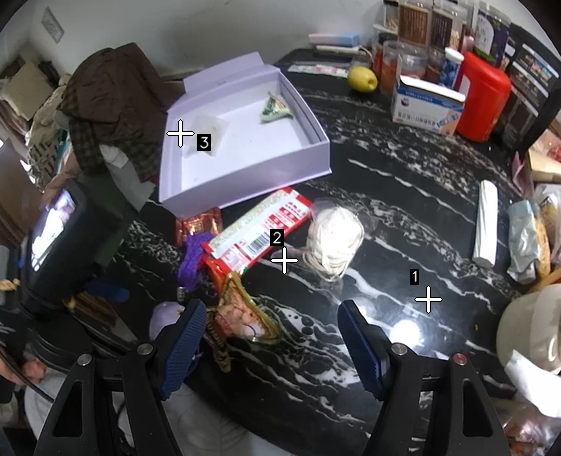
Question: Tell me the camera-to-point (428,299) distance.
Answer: Approx. 205mm

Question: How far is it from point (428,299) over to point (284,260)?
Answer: Approx. 173mm

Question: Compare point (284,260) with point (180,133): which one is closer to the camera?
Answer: Point (284,260)

